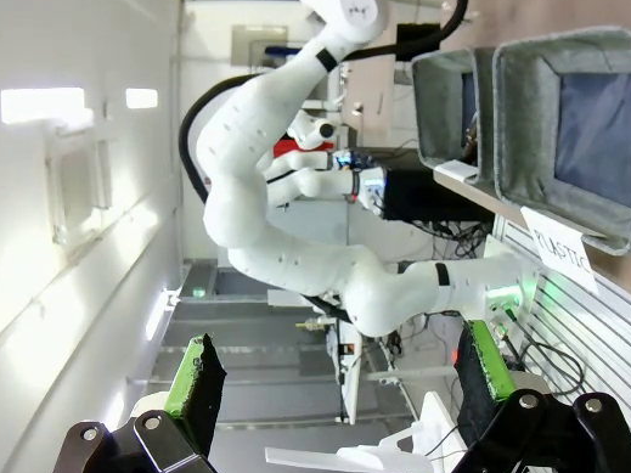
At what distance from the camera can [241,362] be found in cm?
452.4

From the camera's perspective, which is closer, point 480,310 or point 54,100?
point 480,310

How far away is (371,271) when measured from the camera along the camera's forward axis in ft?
2.924

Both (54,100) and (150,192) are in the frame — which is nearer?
(54,100)

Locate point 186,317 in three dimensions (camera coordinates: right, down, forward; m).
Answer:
(-1.559, 0.984, 5.159)

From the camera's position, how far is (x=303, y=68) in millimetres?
671

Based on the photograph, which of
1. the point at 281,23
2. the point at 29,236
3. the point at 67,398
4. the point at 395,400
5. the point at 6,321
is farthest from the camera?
the point at 281,23

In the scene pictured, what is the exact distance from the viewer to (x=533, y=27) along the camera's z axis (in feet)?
1.960

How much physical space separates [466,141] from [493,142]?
0.254m

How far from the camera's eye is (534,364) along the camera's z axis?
0.830 meters

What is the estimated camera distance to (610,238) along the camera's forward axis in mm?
408

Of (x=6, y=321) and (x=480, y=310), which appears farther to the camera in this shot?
(x=6, y=321)

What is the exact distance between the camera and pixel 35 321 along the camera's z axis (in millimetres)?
2216

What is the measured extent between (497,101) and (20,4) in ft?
8.250

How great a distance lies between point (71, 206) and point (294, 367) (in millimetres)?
2792

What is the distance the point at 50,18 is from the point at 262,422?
3.663m

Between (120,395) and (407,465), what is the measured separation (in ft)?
11.035

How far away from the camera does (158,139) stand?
4806mm

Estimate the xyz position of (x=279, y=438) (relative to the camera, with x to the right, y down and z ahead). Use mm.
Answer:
(-332, 1805, 3687)

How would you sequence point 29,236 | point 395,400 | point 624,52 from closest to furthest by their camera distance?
1. point 624,52
2. point 29,236
3. point 395,400

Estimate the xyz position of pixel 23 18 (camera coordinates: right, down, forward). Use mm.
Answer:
(-1636, -1207, 1877)

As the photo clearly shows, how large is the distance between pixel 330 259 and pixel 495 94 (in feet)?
1.482

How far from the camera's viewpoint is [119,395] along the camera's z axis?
3510 mm
